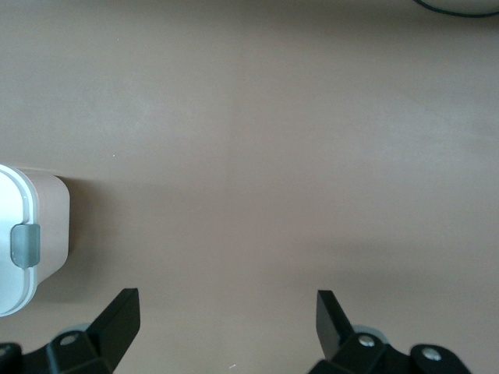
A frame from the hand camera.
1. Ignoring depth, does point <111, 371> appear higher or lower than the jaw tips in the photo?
lower
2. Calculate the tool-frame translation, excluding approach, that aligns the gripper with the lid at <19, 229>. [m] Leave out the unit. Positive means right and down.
[-0.330, 0.034]
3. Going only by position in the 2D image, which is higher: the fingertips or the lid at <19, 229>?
the lid at <19, 229>
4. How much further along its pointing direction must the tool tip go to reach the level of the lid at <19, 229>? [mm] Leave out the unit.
280
